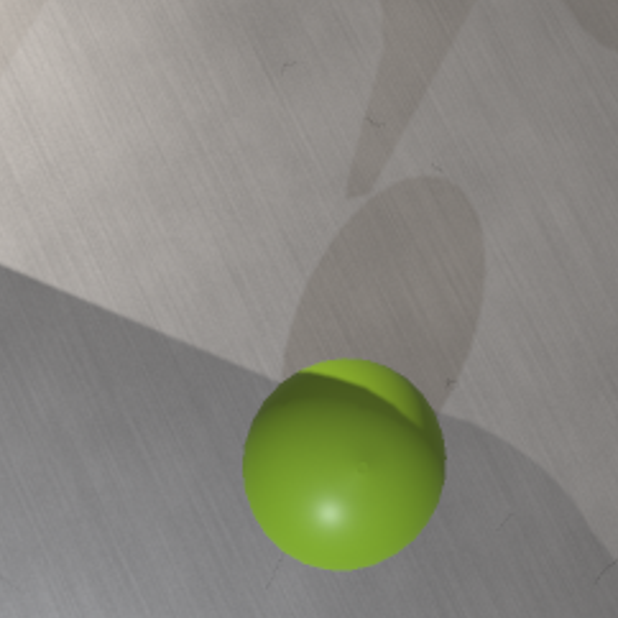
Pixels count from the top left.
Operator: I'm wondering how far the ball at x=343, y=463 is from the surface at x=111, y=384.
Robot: I'd say 6.0 cm.
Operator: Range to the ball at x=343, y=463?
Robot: That's 16.0 cm.
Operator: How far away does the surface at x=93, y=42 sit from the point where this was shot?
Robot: Approximately 20.3 cm.
